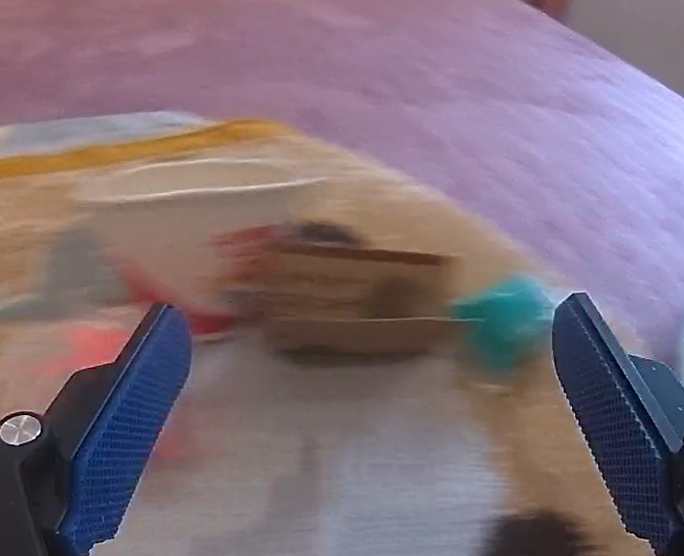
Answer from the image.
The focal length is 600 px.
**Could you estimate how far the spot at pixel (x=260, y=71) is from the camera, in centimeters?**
The distance between the lens and the spot at pixel (x=260, y=71) is 90.0 cm.

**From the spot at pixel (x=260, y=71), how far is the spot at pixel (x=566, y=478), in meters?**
The direct distance between the spot at pixel (x=260, y=71) and the spot at pixel (x=566, y=478) works out to 0.813 m.

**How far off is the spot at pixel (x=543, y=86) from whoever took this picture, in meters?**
The spot at pixel (x=543, y=86) lies at roughly 1.085 m from the camera.

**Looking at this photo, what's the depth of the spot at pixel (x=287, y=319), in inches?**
The camera is separated from the spot at pixel (x=287, y=319) by 9.7 in.

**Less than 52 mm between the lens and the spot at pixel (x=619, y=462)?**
Nope.

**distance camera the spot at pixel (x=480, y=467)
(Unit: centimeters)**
The camera sees the spot at pixel (x=480, y=467) at a depth of 24.1 cm.

